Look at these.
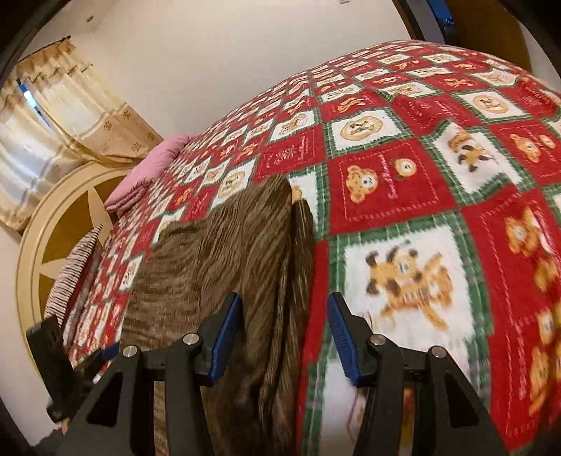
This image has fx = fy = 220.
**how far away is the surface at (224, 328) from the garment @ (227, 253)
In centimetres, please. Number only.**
6.7

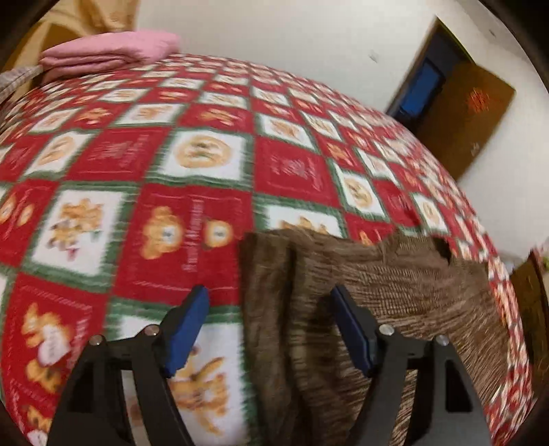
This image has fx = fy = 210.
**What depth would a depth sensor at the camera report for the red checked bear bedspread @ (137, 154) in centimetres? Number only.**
16.3

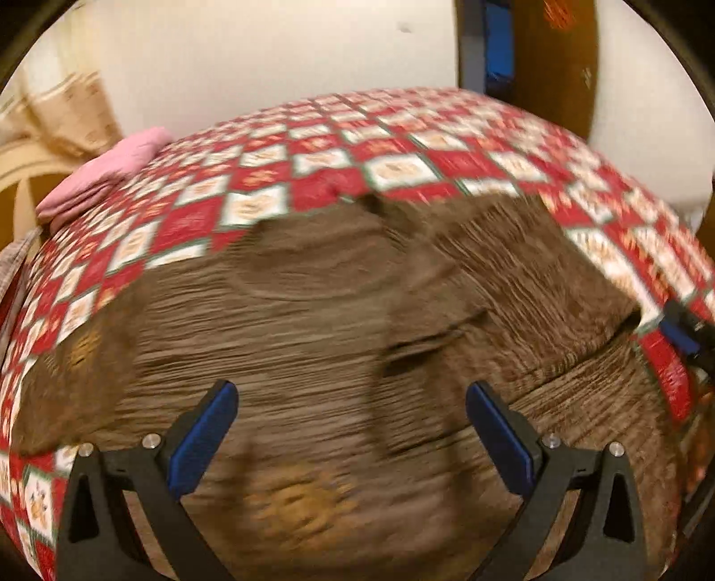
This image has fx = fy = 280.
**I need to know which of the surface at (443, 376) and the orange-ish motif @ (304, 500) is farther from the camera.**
surface at (443, 376)

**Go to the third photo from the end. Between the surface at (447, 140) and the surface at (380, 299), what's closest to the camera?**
surface at (380, 299)

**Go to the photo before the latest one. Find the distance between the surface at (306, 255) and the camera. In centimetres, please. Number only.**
13.1

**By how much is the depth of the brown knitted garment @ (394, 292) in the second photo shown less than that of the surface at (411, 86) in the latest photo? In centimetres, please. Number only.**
136.6

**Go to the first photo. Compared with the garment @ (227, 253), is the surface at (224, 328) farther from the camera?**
nope

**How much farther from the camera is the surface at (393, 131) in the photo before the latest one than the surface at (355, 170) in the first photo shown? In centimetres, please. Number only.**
51.1

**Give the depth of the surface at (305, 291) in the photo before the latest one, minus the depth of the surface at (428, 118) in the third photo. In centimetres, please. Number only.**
-35.7

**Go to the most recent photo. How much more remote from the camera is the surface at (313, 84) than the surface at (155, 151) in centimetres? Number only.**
65.9

